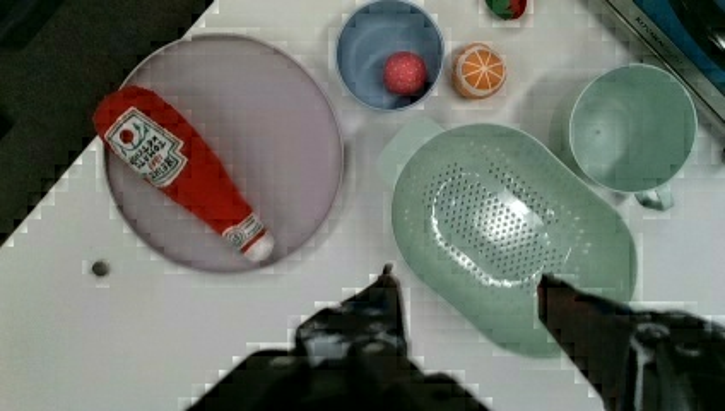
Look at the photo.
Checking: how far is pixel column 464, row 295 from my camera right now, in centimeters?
54.2 centimeters

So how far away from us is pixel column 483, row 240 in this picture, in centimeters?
55.6 centimeters

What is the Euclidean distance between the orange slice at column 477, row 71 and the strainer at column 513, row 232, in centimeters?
17.3 centimeters

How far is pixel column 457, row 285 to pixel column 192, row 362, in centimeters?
29.9 centimeters

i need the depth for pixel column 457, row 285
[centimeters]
54.5 centimeters

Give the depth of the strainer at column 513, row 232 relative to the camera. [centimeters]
55.5 centimeters

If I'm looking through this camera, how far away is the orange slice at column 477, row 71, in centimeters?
55.4 centimeters

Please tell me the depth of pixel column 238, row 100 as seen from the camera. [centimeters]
57.8 centimeters

